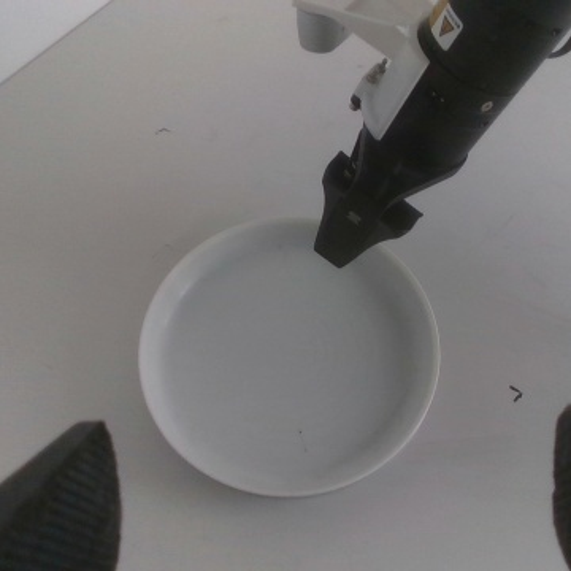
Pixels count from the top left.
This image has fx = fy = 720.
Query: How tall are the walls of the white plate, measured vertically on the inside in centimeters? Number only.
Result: 1.9
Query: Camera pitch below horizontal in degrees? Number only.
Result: 58
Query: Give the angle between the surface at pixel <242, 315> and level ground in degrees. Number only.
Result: 1
